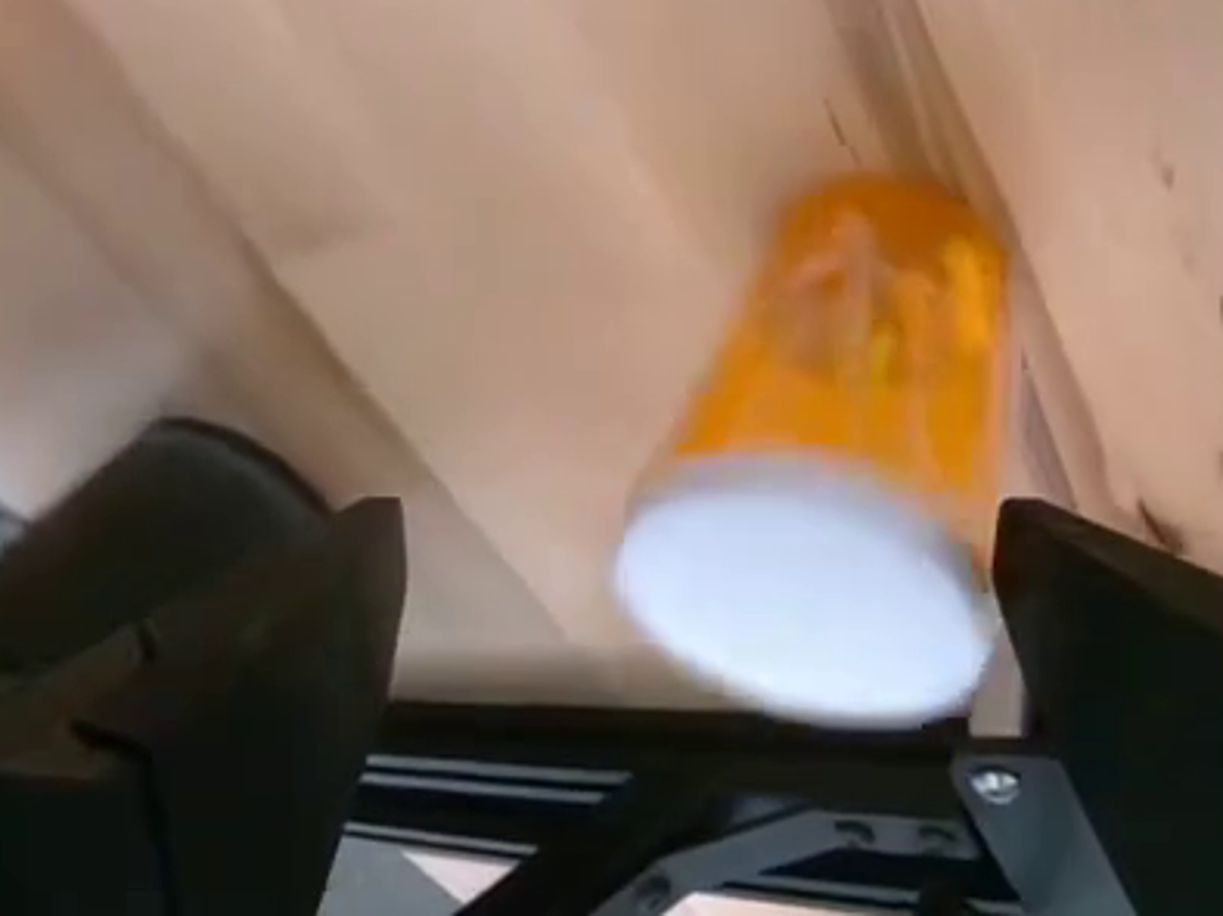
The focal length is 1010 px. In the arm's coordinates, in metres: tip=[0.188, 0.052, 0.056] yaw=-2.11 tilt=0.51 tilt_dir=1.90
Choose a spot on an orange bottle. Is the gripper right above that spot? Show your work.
Orange bottle: at (824, 436)
Going straight down, the gripper lands at: (713, 533)
Gap right in the picture ≈ 0.009 m
Gap up in the picture ≈ 0.011 m
Picture right, in the arm's axes = (cos(yaw), sin(yaw)) = (cos(-2.11), sin(-2.11)) = (-0.513, -0.858)
Picture up, in the arm's axes = (-sin(yaw), cos(yaw)) = (0.858, -0.513)
Move = gap right * picture right + gap up * picture up = 0.009 * (-0.513, -0.858) + 0.011 * (0.858, -0.513) = (0.005, -0.013) m
Target = tip + move = (0.188, 0.052) + (0.005, -0.013) = (0.193, 0.039) m
Length of the move = sqrt(0.005^2 + (-0.013)^2) = 0.014 m
Lined up (within 0.02 m)? 0.014 < 0.02, so yes
